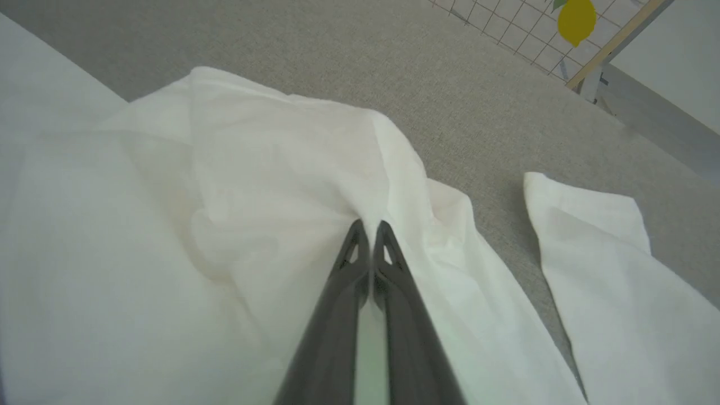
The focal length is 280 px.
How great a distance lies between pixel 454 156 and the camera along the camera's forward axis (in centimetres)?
18.6

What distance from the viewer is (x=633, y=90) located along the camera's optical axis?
760 mm

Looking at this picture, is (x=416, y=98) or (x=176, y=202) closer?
(x=176, y=202)

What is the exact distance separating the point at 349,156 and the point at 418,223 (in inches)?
1.99

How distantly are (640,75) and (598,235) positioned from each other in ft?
2.964

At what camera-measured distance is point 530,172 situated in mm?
190

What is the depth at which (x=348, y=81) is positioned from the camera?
200mm

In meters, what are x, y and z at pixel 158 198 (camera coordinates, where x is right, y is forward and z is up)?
(-0.112, 0.151, 0.001)

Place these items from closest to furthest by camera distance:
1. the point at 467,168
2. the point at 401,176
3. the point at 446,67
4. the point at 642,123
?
the point at 401,176 → the point at 467,168 → the point at 446,67 → the point at 642,123

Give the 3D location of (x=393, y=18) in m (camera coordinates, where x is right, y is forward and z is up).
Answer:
(0.029, 0.239, 0.158)

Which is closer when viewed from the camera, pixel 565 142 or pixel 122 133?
pixel 122 133

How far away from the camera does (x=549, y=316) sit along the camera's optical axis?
161 mm

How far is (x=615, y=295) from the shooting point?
0.165 m

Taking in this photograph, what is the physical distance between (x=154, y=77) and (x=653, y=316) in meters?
0.353

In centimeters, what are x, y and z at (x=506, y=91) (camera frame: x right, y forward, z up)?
(11.7, 22.1, 8.7)

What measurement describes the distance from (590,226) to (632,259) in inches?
1.25

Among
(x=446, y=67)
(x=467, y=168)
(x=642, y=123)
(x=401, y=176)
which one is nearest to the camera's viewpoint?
(x=401, y=176)

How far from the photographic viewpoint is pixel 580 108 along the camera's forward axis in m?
0.230

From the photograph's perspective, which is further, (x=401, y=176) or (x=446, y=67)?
(x=446, y=67)

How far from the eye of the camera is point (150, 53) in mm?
189

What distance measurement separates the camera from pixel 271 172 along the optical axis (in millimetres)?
144

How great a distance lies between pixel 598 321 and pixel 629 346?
22 millimetres
